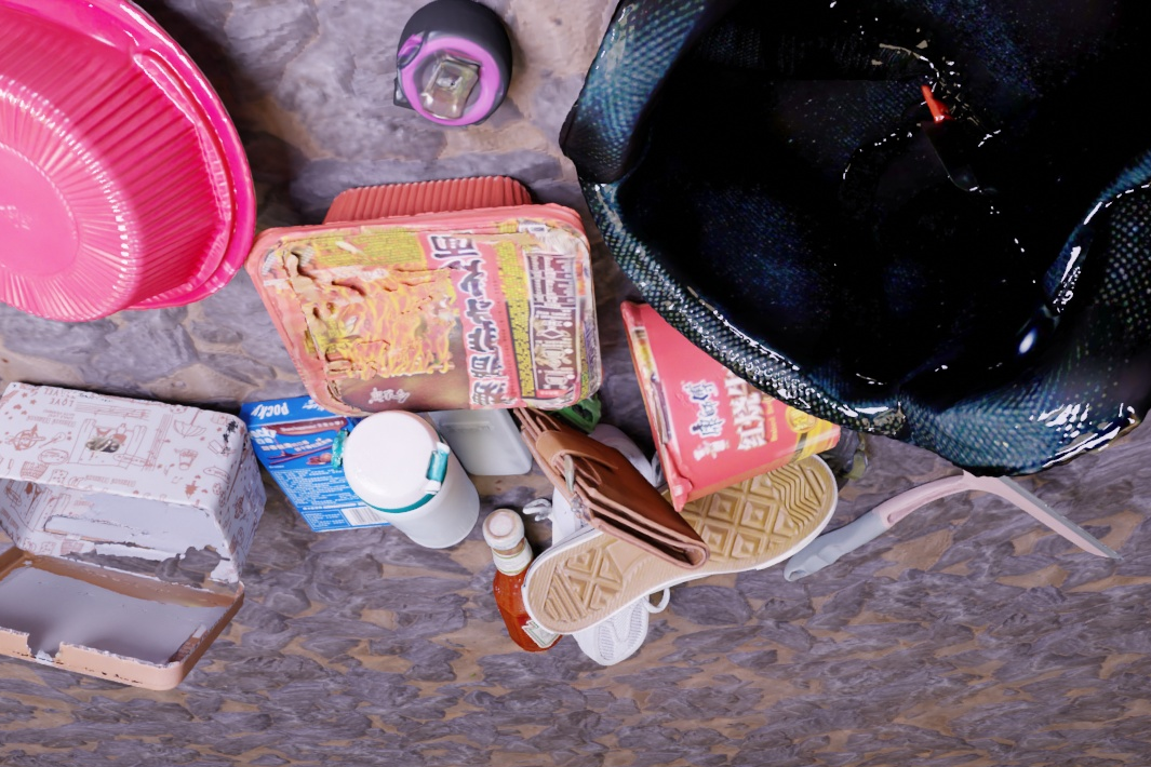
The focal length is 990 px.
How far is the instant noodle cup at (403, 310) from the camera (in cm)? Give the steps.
Opposite edges: (251, 281), (593, 281)
Real size parallel to the image plane ≈ 20.1 cm
Apparent size = 593 - 251 = 342 px
Distance from the camera = focal length · real size / apparent size = 990 · 20.1 / 342 = 58.2 cm
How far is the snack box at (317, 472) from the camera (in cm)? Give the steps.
Opposite edges: (292, 398), (331, 531)
Real size parallel to the image plane ≈ 10.8 cm
Apparent size = √((331 - 292)² + (531 - 398)²) = 139 px
Distance from the camera = focal length · real size / apparent size = 990 · 10.8 / 139 = 76.9 cm
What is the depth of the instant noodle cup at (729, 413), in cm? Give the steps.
Opposite edges: (627, 301), (706, 495)
Real size parallel to the image plane ≈ 13.2 cm
Apparent size = √((706 - 627)² + (495 - 301)²) = 209 px
Distance from the camera = focal length · real size / apparent size = 990 · 13.2 / 209 = 62.5 cm
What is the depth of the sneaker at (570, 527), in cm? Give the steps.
Opposite edges: (609, 424), (598, 664)
Real size parallel to the image plane ≈ 20.0 cm
Apparent size = √((609 - 598)² + (664 - 424)²) = 240 px
Distance from the camera = focal length · real size / apparent size = 990 · 20.0 / 240 = 82.5 cm
